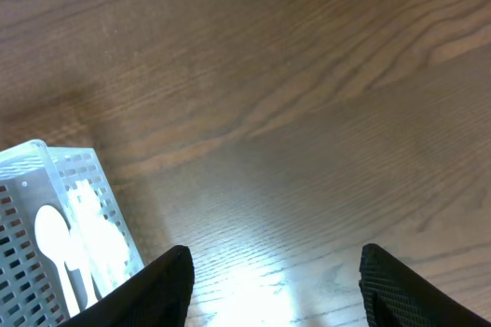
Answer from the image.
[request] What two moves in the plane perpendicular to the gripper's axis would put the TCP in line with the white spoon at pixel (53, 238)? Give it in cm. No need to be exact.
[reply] left by 25 cm; down by 16 cm
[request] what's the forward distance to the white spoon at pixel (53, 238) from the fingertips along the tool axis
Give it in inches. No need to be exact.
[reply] about 8 in
